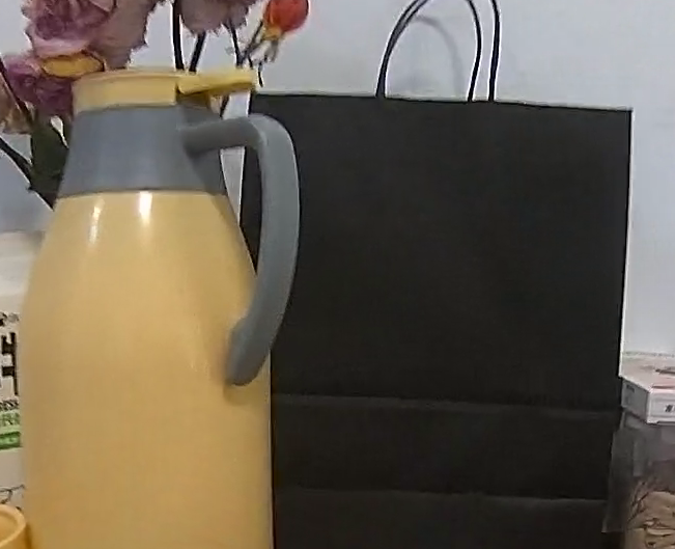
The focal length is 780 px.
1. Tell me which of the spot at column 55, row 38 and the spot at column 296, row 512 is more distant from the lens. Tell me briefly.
the spot at column 296, row 512
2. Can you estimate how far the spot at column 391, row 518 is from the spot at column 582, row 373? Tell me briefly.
About 15.8 cm apart.
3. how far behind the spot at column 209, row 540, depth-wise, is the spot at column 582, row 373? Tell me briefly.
About 11.9 cm.
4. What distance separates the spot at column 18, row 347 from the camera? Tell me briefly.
Close to 37.5 cm.
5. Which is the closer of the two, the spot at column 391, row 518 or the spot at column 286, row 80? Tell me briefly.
Going with the spot at column 391, row 518.
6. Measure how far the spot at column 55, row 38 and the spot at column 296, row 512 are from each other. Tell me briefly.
About 33.3 cm.
